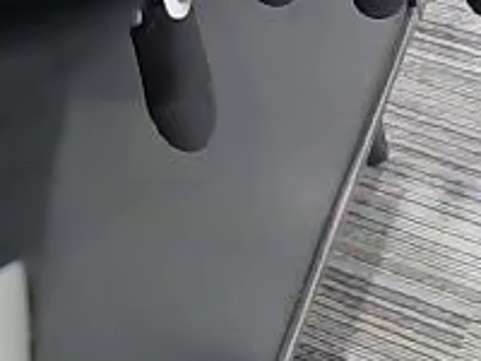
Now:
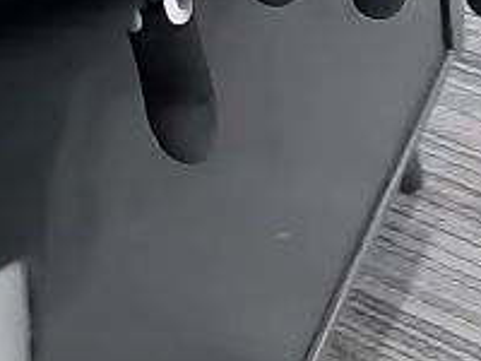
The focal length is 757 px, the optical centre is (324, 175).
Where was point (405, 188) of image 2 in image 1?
[371, 162]
